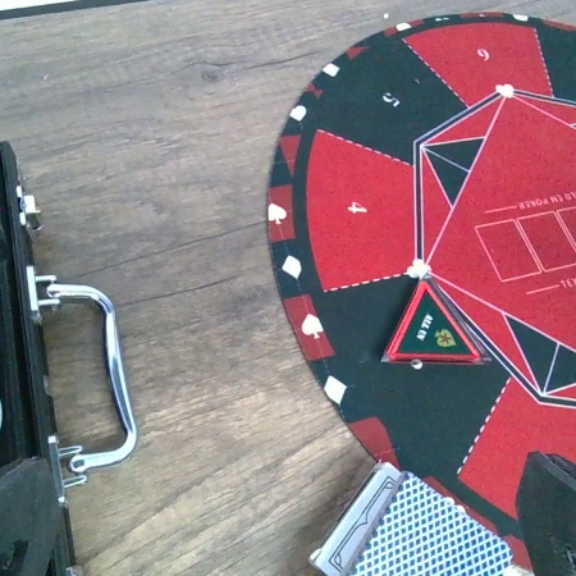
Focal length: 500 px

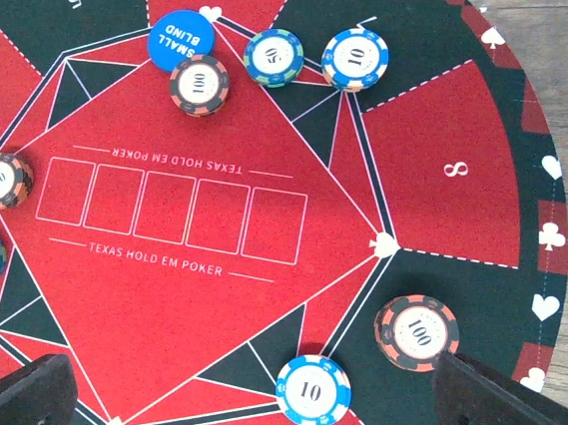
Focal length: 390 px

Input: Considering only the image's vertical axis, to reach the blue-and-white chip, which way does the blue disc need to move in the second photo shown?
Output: Down
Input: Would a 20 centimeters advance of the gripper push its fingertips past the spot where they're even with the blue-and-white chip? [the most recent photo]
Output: Yes
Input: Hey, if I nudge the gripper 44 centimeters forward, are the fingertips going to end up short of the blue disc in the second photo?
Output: No
